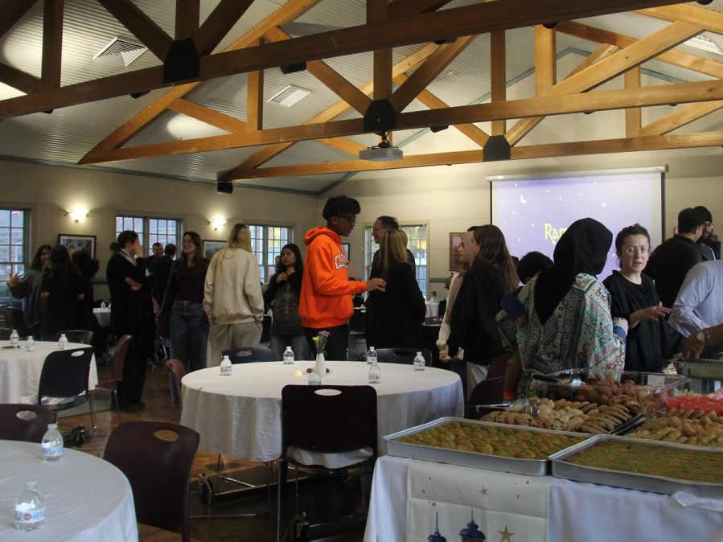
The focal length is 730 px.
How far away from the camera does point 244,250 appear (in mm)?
6004

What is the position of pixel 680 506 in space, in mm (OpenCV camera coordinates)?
(718, 529, 1624)

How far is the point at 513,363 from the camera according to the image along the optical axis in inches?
132

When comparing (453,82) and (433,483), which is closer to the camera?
(433,483)

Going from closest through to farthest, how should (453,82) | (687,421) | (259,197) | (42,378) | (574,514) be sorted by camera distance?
1. (574,514)
2. (687,421)
3. (42,378)
4. (453,82)
5. (259,197)

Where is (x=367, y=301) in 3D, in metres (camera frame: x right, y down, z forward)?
(0.05, 0.23, 5.48)

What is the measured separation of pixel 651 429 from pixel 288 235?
508 inches

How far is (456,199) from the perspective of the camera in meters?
13.6

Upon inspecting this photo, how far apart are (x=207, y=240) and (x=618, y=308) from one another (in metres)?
10.2

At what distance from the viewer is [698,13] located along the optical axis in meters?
7.12

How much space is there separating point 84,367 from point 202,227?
8014mm

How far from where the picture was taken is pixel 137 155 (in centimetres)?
1046

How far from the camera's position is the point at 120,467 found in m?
2.49

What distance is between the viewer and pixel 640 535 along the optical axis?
1682 mm

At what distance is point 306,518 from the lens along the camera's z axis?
144 inches

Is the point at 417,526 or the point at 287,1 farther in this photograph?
the point at 287,1

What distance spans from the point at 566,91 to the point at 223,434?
5755mm

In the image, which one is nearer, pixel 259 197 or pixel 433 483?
pixel 433 483

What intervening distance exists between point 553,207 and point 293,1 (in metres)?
5.46

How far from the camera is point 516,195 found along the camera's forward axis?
40.6 ft

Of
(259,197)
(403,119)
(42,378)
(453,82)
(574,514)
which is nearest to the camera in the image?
(574,514)

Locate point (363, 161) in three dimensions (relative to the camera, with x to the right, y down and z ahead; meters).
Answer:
(0.03, -1.83, 12.23)

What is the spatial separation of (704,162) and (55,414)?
1082 centimetres
